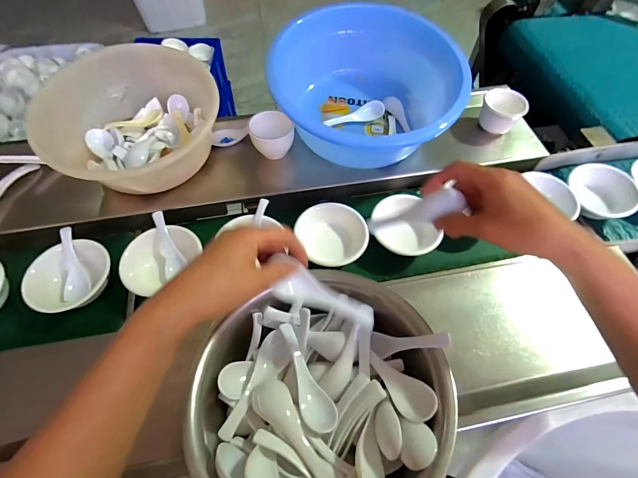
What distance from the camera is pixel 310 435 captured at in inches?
12.28

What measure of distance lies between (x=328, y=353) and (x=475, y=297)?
0.239m

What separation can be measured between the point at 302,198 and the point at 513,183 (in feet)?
1.371

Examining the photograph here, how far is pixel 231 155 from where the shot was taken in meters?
0.619

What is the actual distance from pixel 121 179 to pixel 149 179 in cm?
3.6

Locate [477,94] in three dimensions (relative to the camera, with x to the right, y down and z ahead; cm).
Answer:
(30.1, -27.4, 61.6)

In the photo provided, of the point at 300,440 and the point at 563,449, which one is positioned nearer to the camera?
the point at 300,440

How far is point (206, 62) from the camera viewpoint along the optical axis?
5.070ft

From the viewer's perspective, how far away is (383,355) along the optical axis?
1.189 ft

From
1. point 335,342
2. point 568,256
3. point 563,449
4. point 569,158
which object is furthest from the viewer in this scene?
point 563,449

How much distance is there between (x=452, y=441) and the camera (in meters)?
0.274

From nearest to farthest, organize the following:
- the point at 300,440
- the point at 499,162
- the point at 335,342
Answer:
the point at 300,440 < the point at 335,342 < the point at 499,162

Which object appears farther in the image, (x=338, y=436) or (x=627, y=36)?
(x=627, y=36)

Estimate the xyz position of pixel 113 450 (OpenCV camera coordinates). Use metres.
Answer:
(-0.145, 0.150, 0.231)

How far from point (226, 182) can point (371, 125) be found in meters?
0.297

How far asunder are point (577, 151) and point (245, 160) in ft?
2.028

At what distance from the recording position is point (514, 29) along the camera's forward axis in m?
0.926

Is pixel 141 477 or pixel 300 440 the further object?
pixel 141 477

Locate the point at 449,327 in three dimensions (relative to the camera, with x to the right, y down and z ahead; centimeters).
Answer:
(18.0, 12.2, 44.2)

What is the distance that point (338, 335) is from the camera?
1.192 ft

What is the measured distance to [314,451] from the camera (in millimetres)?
300

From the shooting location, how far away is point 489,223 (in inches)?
11.30

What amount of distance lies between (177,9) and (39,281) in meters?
2.482
